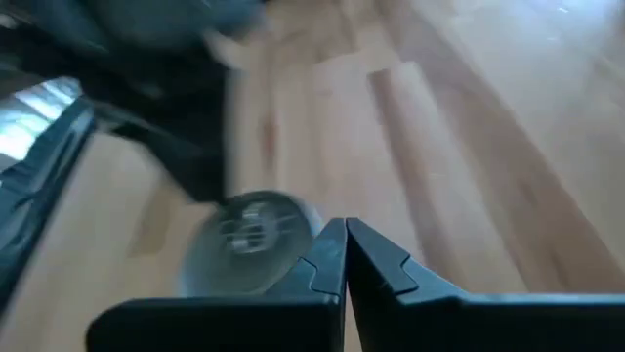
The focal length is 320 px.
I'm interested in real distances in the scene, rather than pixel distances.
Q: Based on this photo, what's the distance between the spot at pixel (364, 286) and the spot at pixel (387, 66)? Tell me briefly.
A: approx 249 mm
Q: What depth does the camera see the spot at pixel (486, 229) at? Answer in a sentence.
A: The spot at pixel (486, 229) sits about 181 mm away.
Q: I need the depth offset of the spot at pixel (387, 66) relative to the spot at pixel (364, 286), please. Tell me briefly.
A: 208 mm behind.
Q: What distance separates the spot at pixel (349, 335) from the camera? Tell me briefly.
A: Close to 169 mm.
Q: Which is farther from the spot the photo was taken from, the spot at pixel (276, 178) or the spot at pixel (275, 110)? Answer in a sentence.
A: My answer is the spot at pixel (275, 110).
